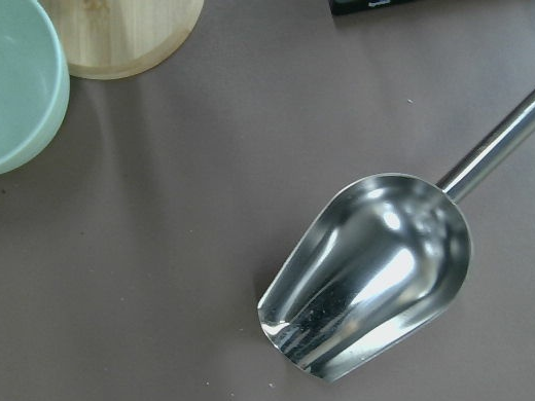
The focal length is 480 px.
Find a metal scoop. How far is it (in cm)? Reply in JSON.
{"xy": [378, 266], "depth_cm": 30.6}
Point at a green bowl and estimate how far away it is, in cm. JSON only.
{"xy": [3, 74], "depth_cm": 34.0}
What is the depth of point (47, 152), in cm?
34.3
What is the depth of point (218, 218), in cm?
33.7
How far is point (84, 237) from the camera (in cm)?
33.8
